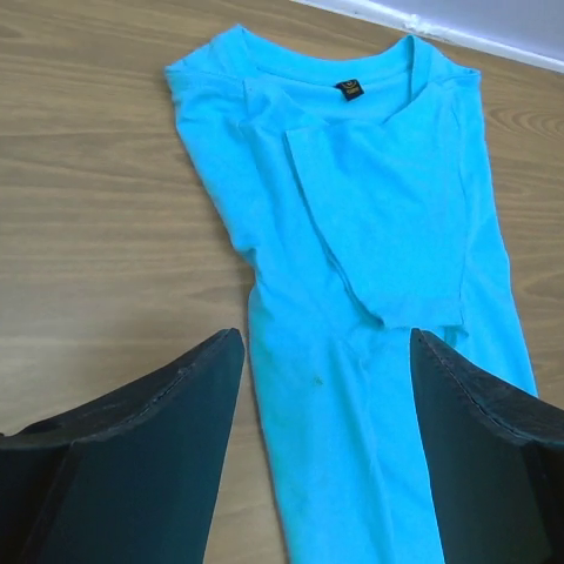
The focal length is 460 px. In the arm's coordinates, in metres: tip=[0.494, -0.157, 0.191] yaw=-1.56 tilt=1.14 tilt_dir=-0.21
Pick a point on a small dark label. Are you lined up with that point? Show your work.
Small dark label: pixel (353, 91)
Where the gripper would land, going straight down: (223, 360)
Gap right in the picture ≈ 0.085 m
Gap up in the picture ≈ 0.209 m
Picture right, in the arm's axes = (cos(yaw), sin(yaw)) = (cos(-1.56), sin(-1.56)) = (0.011, -1.000)
Picture up, in the arm's axes = (-sin(yaw), cos(yaw)) = (1.000, 0.011)
Move = gap right × picture right + gap up × picture up = 0.085 × (0.011, -1.000) + 0.209 × (1.000, 0.011) = (0.210, -0.083) m
Target = tip + move = (0.494, -0.157) + (0.210, -0.083) = (0.704, -0.240) m
Distance to move = √(0.210² + (-0.083)²) = 0.226 m
Lined up (within 0.02 m)? 0.226 ≥ 0.02, so no
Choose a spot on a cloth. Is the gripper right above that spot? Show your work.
Cloth: pixel (353, 196)
Where the gripper would land, going straight down: (223, 360)
Gap right in the picture ≈ 0.086 m
Gap up in the picture ≈ 0.122 m
Picture right, in the arm's axes = (cos(yaw), sin(yaw)) = (cos(-1.56), sin(-1.56)) = (0.011, -1.000)
Picture up, in the arm's axes = (-sin(yaw), cos(yaw)) = (1.000, 0.011)
Move = gap right × picture right + gap up × picture up = 0.086 × (0.011, -1.000) + 0.122 × (1.000, 0.011) = (0.123, -0.085) m
Target = tip + move = (0.494, -0.157) + (0.123, -0.085) = (0.617, -0.242) m
Distance to move = √(0.123² + (-0.085)²) = 0.150 m
Lined up (within 0.02 m)? 0.150 ≥ 0.02, so no
